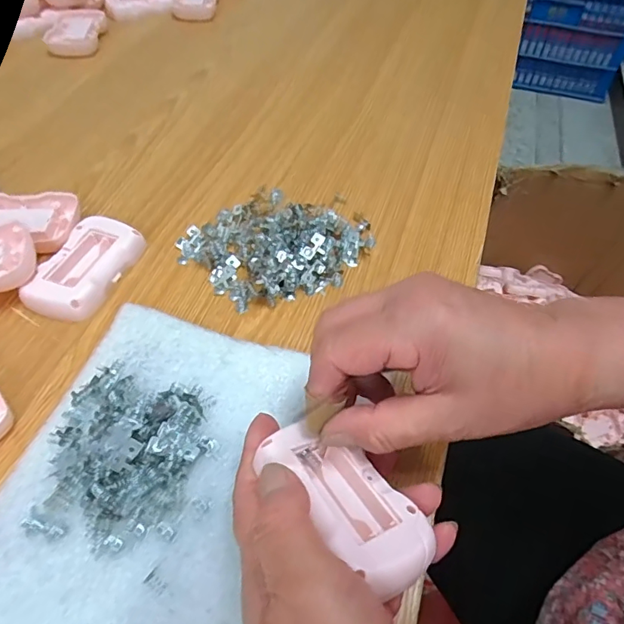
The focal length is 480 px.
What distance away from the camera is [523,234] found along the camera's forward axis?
1.085 metres

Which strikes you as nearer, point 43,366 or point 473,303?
point 473,303

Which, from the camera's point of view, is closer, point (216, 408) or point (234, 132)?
point (216, 408)

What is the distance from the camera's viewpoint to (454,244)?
15.11 inches

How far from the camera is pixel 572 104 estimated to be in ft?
6.029

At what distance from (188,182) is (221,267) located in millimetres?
122

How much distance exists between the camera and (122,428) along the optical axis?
0.847 feet

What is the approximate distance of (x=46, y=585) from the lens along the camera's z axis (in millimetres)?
236

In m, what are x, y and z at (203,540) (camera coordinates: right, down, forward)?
(-0.054, 0.116, 0.248)

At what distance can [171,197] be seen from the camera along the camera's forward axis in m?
0.424

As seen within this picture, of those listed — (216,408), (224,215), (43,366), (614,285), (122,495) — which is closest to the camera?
(122,495)

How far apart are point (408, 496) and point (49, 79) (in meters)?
0.568

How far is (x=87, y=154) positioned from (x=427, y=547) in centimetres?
43.4

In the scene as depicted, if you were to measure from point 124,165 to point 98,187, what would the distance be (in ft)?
0.114

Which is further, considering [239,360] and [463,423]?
[239,360]

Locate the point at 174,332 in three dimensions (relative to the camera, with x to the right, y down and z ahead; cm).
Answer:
(-8.9, 1.3, 32.0)

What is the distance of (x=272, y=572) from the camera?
0.554ft

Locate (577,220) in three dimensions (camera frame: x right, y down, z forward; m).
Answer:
(0.596, -0.206, 1.036)

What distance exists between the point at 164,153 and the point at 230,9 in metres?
0.339

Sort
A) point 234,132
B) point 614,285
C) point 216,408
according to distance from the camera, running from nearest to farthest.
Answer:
point 216,408, point 234,132, point 614,285

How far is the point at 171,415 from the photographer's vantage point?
0.900ft

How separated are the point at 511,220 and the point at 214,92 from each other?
0.759m

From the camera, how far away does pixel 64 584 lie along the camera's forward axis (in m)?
0.236
